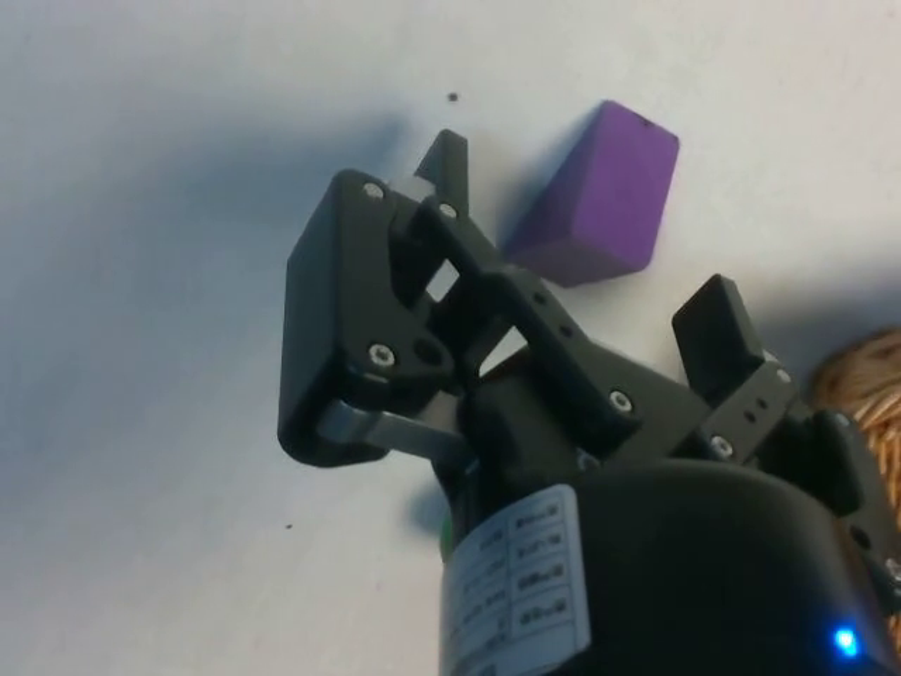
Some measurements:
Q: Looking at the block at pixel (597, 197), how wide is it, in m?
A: 0.034 metres
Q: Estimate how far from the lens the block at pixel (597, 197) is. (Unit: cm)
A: 23.0 centimetres
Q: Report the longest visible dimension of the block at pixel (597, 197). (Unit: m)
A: 0.055 metres
